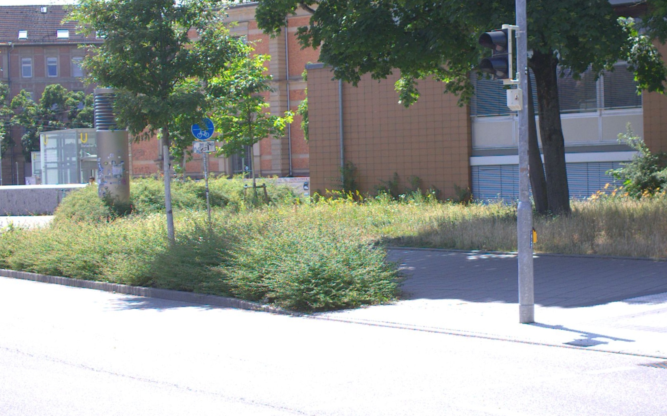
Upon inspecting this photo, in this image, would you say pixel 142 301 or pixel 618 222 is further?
pixel 618 222

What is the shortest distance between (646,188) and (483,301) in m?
19.6

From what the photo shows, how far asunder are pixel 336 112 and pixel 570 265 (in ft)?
79.8

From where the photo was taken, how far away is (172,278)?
68.9 ft

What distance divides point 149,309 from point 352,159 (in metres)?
26.7

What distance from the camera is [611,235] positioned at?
24.2 m

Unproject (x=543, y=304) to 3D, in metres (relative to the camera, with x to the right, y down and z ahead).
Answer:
(2.26, 1.03, 14.90)

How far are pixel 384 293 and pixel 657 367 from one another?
6.13 m

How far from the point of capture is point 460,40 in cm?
2642

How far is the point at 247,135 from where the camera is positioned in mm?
40456

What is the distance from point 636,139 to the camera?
126 feet

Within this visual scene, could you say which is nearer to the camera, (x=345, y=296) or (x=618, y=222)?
(x=345, y=296)

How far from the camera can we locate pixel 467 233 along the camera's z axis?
2687 cm

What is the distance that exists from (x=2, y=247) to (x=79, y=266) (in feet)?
15.7

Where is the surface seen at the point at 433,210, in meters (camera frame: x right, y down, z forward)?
(2.52, 0.06, 34.78)

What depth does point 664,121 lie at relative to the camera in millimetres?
37413

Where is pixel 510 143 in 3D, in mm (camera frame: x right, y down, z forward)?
(5239, -1894, 41004)

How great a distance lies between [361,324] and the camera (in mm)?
15971

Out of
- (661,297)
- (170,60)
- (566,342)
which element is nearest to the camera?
(566,342)

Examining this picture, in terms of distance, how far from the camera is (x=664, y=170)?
36287 mm

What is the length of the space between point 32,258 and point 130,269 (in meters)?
4.54

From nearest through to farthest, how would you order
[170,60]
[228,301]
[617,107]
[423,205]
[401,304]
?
[401,304] → [228,301] → [170,60] → [423,205] → [617,107]
